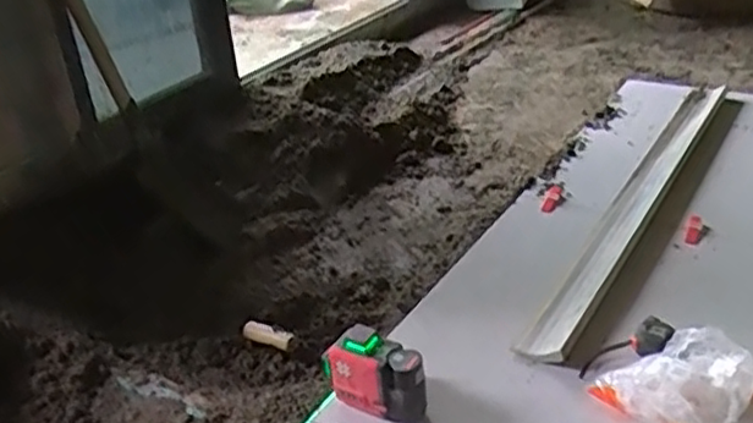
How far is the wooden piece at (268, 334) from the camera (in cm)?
132.5
